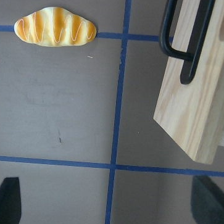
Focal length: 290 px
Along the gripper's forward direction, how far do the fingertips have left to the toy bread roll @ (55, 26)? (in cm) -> 31.3 centimeters
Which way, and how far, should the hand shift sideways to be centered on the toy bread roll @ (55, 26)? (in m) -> left by 0.064 meters
